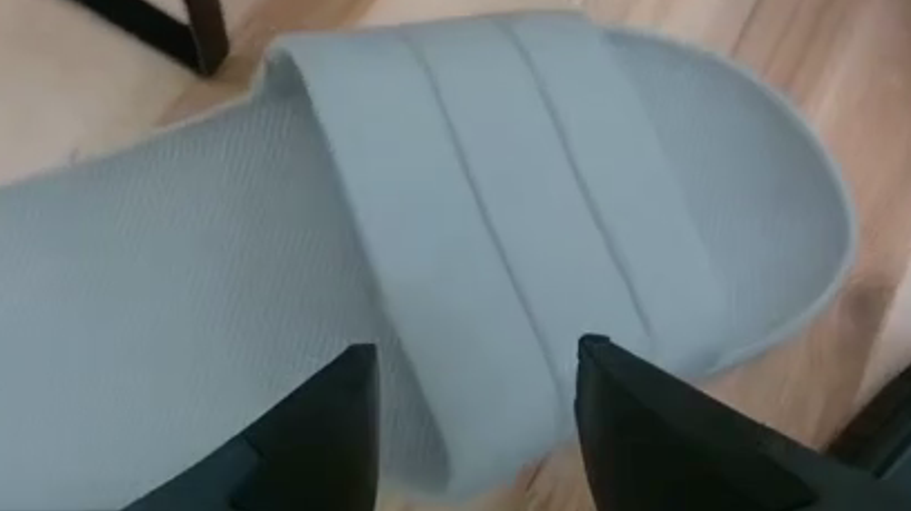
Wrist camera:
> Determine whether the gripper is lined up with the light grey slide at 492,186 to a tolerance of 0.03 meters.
Yes.
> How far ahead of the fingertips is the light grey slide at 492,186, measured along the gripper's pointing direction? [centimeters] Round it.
Roughly 4 centimeters.
